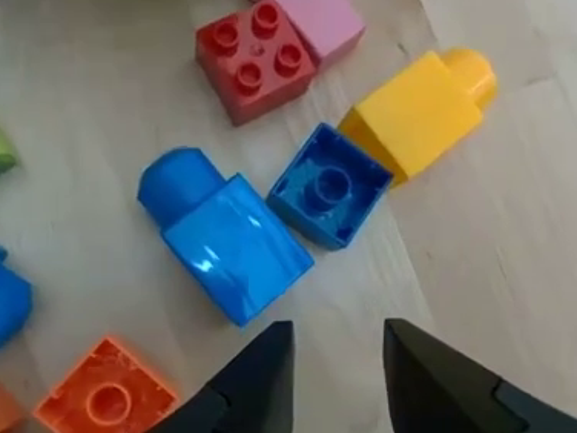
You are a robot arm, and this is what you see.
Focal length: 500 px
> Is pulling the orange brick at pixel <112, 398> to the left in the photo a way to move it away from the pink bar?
yes
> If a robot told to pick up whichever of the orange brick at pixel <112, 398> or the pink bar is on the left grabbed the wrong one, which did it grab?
the pink bar
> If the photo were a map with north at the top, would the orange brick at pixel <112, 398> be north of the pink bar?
no
